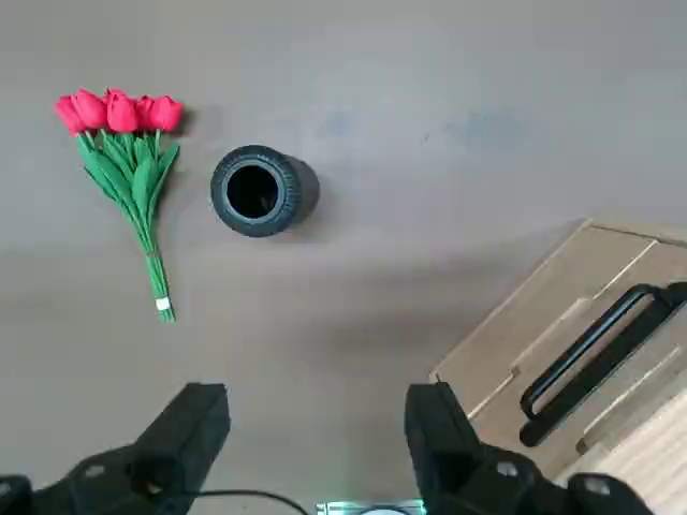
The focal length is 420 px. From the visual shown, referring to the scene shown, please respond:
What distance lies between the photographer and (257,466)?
69.7 centimetres

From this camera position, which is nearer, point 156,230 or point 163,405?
point 156,230

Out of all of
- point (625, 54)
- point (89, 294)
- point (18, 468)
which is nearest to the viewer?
point (625, 54)

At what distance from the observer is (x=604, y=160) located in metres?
0.584

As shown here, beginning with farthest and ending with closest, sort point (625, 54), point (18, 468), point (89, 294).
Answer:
point (18, 468) → point (89, 294) → point (625, 54)

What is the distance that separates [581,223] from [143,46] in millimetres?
676

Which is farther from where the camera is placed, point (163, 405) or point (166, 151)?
point (163, 405)

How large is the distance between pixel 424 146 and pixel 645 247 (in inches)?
11.71

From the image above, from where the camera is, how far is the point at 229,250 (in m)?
0.630

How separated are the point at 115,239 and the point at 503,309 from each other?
596mm

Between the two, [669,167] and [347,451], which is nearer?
[669,167]

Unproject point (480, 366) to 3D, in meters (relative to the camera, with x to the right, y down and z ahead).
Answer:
(0.176, 0.138, 0.547)

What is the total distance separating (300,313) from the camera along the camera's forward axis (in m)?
0.644

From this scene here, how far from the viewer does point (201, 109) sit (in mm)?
594

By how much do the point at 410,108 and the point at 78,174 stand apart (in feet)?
1.640

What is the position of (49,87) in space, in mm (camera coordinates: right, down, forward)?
(-430, -253, 597)

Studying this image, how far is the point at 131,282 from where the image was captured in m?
0.646

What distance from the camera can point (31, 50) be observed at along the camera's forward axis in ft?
1.931

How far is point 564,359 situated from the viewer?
374 mm

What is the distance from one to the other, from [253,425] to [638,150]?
0.715 meters

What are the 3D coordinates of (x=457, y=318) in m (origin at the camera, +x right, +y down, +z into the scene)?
(0.170, 0.086, 0.635)

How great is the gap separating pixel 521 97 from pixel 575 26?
111 millimetres

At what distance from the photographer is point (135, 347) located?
666mm
